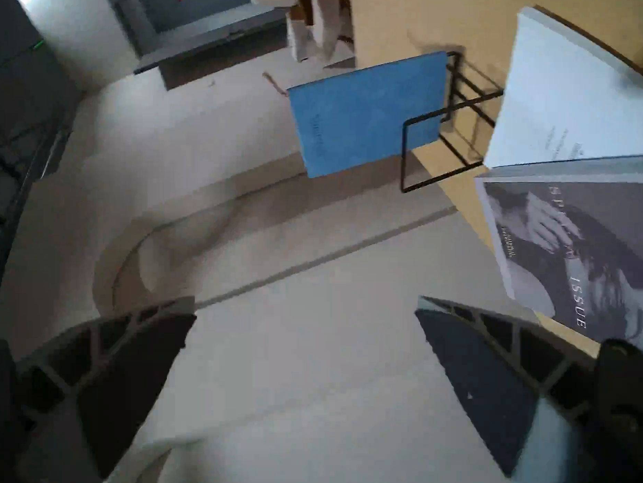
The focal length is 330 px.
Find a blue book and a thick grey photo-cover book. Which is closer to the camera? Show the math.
Blue book: pixel (365, 113), depth ≈ 45.3 cm
Thick grey photo-cover book: pixel (623, 251), depth ≈ 22.3 cm
Depths: 22.3 < 45.3
Answer: thick grey photo-cover book
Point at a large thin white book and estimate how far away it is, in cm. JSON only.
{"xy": [569, 94], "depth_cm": 27.3}
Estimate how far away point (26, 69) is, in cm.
361.5
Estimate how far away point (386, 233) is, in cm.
177.7
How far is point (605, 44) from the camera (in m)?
0.23
